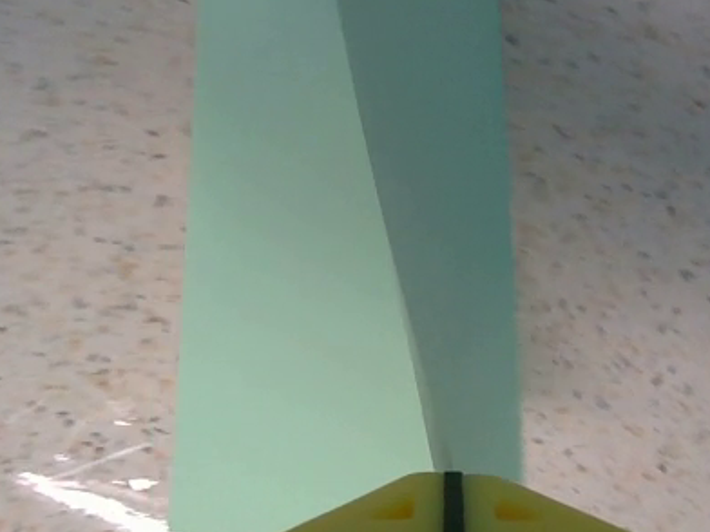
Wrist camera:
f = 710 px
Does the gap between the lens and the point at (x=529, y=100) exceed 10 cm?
Yep
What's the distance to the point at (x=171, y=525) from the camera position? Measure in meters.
0.233 m
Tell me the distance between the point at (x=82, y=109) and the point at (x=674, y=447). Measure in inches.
8.6 in
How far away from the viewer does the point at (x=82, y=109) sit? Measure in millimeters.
239 mm
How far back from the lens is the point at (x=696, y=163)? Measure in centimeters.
21.3 cm
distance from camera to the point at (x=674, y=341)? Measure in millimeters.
213 mm
